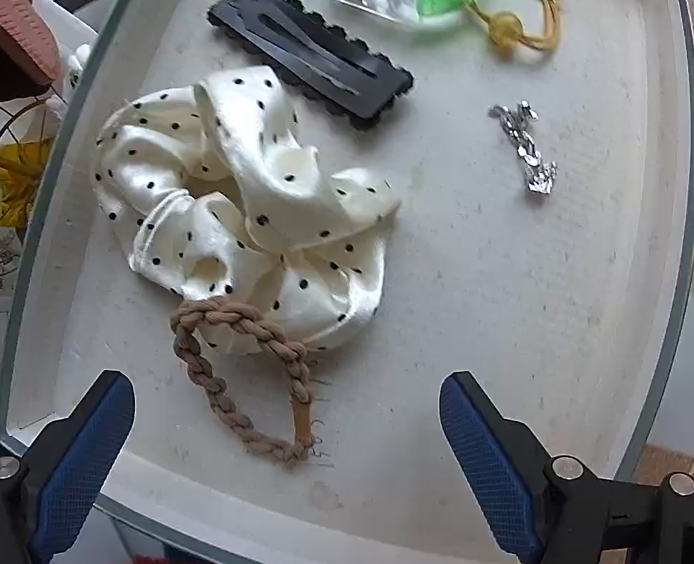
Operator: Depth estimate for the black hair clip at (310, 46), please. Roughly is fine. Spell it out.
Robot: Fourteen centimetres.
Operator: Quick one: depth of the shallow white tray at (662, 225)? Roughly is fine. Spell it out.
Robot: Thirteen centimetres.
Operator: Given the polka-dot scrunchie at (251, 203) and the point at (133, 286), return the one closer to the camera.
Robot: The polka-dot scrunchie at (251, 203).
